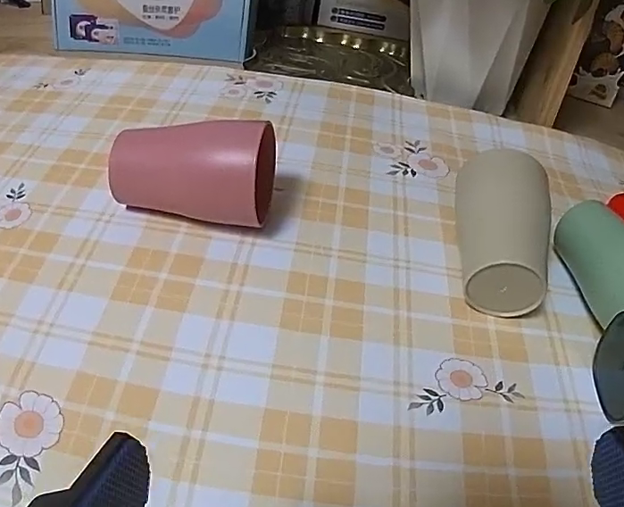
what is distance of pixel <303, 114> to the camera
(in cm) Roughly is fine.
Around 52cm.
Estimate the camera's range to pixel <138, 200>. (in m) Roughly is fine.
Around 0.36m.
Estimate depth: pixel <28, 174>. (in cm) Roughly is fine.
Around 40cm.
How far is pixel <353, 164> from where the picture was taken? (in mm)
Around 463mm.
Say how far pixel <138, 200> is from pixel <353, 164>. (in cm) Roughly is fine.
Around 19cm.
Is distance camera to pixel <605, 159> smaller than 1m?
Yes.
